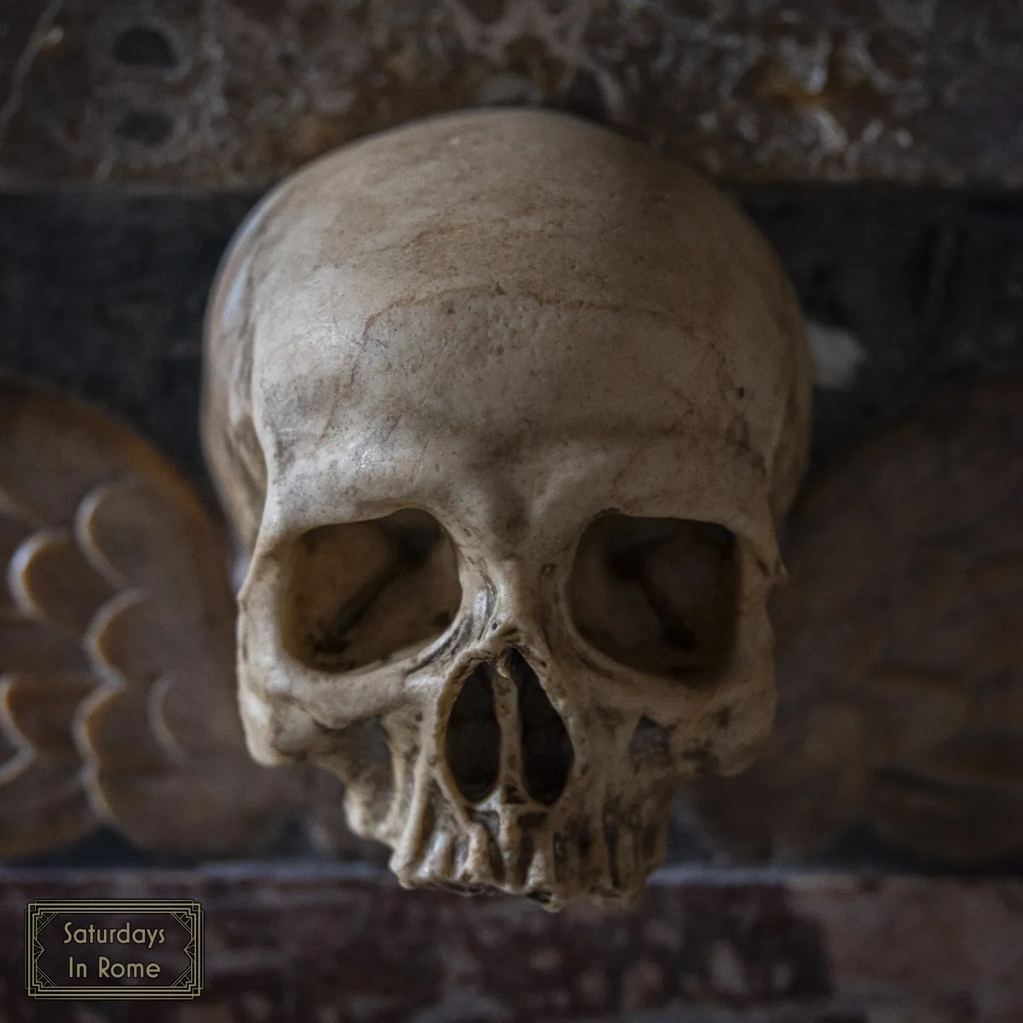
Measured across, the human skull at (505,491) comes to 13 centimetres.
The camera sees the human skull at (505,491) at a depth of 36 centimetres.
